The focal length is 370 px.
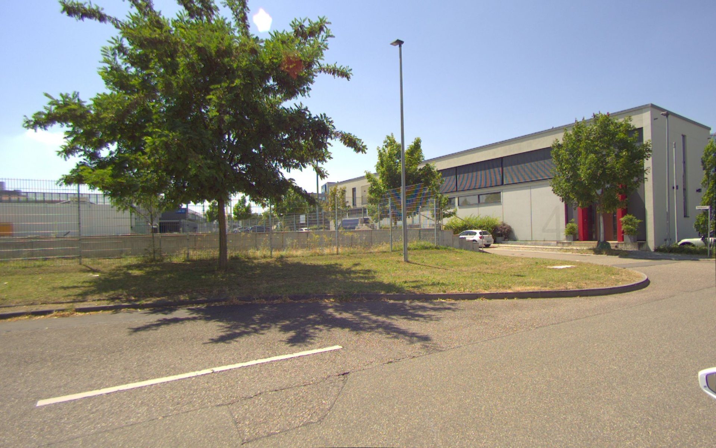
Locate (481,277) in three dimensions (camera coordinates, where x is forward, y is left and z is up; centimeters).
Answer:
(909, -300, -122)

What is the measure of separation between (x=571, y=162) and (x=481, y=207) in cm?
1323

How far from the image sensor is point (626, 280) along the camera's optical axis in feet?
30.9

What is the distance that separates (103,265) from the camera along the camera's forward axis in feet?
29.4

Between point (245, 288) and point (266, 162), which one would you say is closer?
point (245, 288)

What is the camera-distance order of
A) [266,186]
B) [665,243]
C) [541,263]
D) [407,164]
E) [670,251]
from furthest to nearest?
[665,243]
[670,251]
[407,164]
[541,263]
[266,186]

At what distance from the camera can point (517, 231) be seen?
33549 mm

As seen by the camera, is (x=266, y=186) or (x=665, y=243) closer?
(x=266, y=186)

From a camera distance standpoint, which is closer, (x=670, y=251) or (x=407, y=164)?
(x=407, y=164)

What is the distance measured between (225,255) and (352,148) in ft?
16.6

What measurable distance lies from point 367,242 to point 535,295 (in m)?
8.40

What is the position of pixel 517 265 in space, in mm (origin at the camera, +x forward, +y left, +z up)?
(12083, -5138, -1232)

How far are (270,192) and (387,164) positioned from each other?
10303mm

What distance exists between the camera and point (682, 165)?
28896 millimetres

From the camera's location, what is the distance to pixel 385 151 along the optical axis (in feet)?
66.7

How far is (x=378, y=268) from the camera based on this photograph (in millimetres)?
10581

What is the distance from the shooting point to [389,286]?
25.8 feet

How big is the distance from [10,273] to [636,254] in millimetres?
26439

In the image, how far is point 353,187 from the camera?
187ft

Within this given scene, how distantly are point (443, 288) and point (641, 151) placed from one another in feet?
84.4

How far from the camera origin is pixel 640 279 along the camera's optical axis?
33.3ft

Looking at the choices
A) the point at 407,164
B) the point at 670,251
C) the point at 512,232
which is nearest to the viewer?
the point at 407,164

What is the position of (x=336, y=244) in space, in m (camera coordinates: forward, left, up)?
(14.69, 0.95, -0.69)
